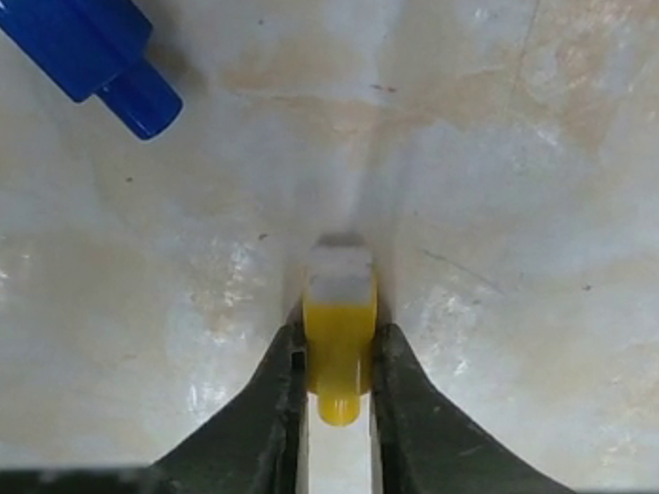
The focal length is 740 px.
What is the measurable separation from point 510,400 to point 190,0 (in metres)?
0.107

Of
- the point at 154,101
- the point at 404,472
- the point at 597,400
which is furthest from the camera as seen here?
the point at 597,400

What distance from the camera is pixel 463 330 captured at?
148 mm

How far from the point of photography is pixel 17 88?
0.379ft

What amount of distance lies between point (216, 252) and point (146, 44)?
41 mm

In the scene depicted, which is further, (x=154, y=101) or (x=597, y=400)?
(x=597, y=400)

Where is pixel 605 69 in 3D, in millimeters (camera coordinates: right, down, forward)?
(42, -27, 112)

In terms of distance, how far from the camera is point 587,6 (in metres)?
0.106

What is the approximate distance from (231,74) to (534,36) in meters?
0.046

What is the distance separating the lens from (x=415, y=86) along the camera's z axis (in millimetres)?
114

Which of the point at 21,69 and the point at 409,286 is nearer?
the point at 21,69

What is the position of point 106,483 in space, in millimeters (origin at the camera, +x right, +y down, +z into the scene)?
(-11, 11, 36)

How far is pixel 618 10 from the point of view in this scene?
10.6 centimetres

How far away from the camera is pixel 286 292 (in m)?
0.142

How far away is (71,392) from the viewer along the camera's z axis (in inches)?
6.35

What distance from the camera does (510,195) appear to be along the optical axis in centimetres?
12.8

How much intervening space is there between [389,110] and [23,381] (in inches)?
3.92

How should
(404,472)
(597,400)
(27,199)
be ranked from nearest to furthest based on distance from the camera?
(404,472), (27,199), (597,400)

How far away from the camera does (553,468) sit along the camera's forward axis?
0.179 meters

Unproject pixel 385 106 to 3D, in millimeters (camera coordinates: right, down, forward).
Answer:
(9, -22, 117)

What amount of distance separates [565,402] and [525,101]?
3.04 inches

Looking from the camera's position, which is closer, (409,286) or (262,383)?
(262,383)

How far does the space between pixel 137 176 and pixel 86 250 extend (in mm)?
20
